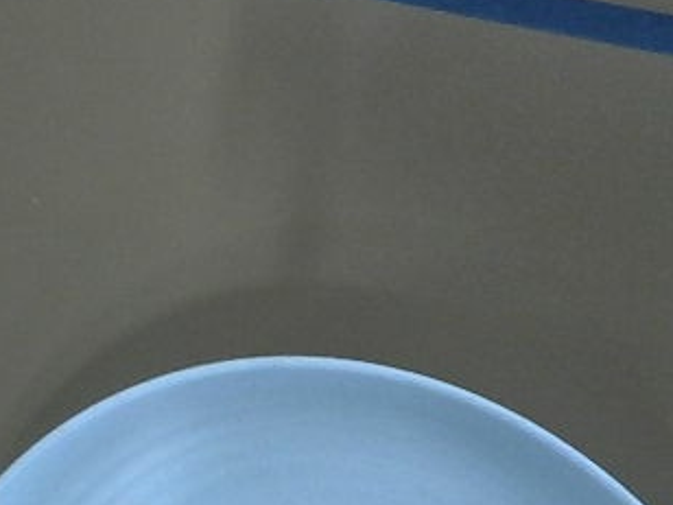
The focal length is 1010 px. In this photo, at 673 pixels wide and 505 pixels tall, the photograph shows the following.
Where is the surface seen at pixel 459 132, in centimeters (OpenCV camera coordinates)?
(3.2, -3.2, 26.3)

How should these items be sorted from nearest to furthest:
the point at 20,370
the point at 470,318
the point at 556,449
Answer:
1. the point at 556,449
2. the point at 470,318
3. the point at 20,370

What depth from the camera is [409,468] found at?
10.51 inches

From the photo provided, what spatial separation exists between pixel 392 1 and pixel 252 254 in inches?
3.08

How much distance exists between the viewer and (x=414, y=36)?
26.3cm

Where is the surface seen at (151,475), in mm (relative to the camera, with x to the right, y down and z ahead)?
(-50, 60, 277)

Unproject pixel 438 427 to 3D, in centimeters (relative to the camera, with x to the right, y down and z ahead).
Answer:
(2.5, 4.3, 25.3)

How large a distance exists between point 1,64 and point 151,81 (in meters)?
0.05

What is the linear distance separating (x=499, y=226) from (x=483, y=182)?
1.2 cm

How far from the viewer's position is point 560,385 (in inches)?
10.47

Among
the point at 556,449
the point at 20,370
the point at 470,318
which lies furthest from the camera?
the point at 20,370

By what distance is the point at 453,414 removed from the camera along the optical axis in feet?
0.81

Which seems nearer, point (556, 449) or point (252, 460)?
point (556, 449)

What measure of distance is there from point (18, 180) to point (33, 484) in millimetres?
84

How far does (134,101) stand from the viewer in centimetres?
27.9

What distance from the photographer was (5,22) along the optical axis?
284 millimetres

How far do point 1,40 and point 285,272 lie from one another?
106mm

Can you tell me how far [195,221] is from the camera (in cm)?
28.0

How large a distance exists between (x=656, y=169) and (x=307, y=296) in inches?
3.82

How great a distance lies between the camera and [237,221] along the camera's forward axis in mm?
278

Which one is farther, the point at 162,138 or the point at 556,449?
the point at 162,138

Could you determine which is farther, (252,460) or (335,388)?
(252,460)

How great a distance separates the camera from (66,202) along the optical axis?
28.6 centimetres
